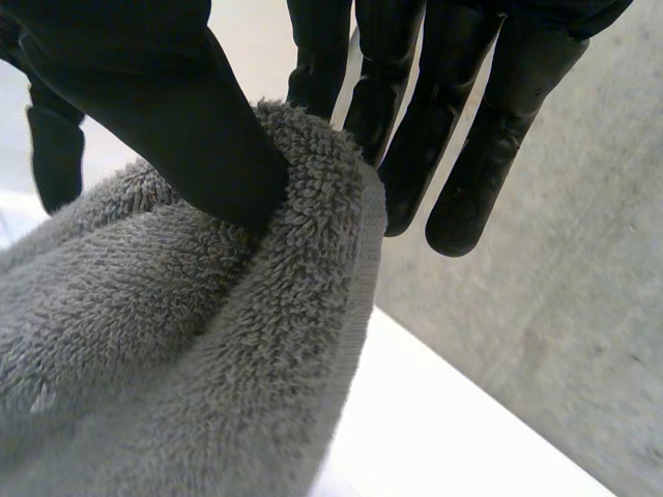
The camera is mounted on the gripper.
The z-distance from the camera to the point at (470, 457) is 49.8cm.
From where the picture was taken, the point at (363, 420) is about 48.5cm away.
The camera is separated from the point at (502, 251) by 64.3cm.
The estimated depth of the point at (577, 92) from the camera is 59.0cm.
